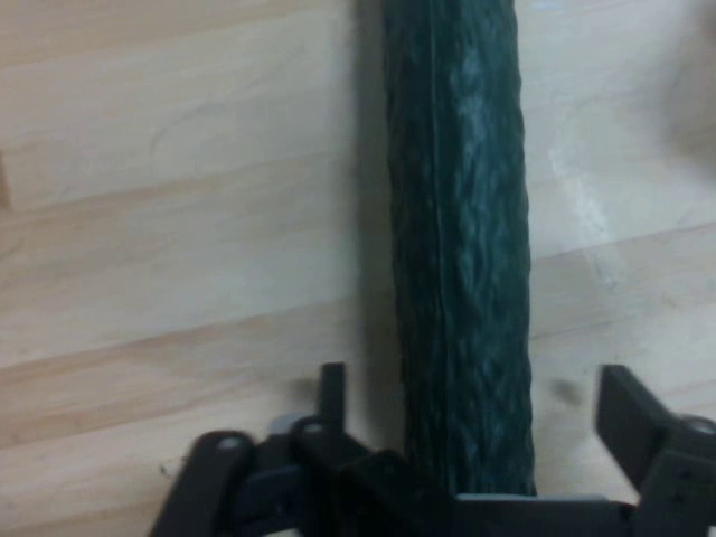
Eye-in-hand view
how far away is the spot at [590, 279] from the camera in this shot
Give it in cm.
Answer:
About 22.0 cm from the camera.
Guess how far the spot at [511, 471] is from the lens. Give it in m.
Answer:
Around 0.179 m.
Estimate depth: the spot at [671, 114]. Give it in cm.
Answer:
Maybe 22.7 cm.
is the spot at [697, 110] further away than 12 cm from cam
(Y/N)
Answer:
Y.
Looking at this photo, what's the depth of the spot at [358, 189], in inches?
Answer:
Roughly 8.7 in from the viewpoint.
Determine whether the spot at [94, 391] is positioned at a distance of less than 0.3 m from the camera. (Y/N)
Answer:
Y.
